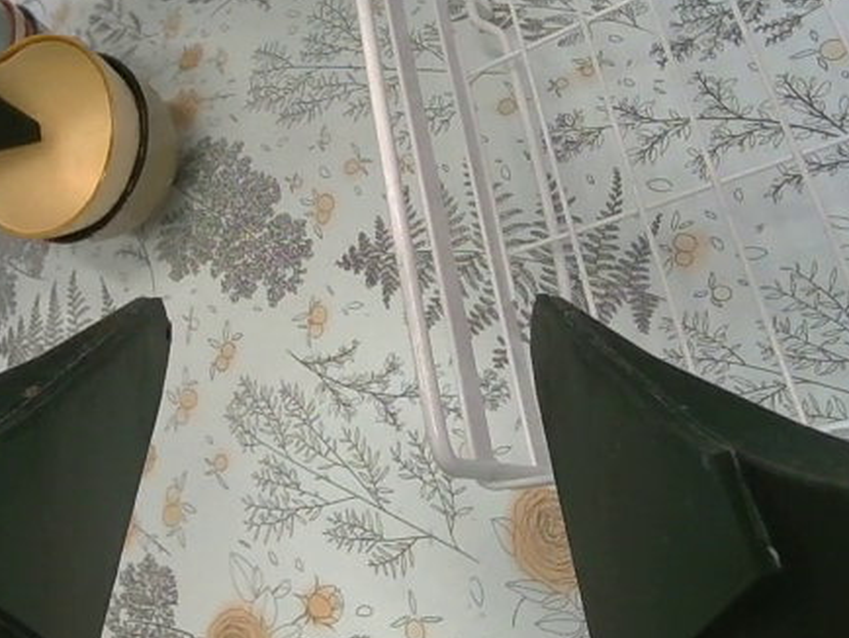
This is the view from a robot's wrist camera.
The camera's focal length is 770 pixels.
In the photo, does the tan bowl seen at [61, 186] lie right or left of the rack seen at [670, 139]? Left
Does a forward translation of 28 cm carry the gripper's fingertips past the point level with the rack seen at [670, 139]? (yes/no) Yes
Picture the gripper moving 40 cm forward the way it points: would its fingertips end up past the tan bowl seen at [61, 186]? (yes/no) Yes
